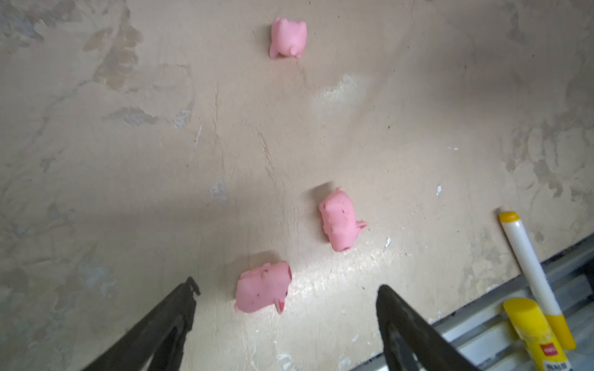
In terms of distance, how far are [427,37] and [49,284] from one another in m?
0.43

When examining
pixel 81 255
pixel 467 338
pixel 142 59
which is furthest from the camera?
pixel 467 338

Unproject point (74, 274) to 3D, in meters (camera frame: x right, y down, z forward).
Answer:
(-0.161, 0.068, 0.159)

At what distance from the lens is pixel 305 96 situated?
0.691 feet

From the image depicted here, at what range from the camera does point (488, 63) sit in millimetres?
258

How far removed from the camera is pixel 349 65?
22.4 cm

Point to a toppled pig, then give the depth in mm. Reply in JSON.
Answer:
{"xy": [261, 287], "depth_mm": 153}

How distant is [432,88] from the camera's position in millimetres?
239

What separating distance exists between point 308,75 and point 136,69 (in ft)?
0.52

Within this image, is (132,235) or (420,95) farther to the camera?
(420,95)

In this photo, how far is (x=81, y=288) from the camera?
15.9cm

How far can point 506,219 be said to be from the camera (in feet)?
0.72

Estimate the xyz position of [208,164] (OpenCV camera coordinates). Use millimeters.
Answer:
(-69, -12, 186)

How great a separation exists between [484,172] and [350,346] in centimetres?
22.8

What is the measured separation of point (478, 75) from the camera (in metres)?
0.25

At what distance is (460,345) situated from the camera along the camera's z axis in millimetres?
207

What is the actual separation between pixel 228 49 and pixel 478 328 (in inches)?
14.32

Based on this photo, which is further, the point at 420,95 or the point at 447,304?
the point at 420,95
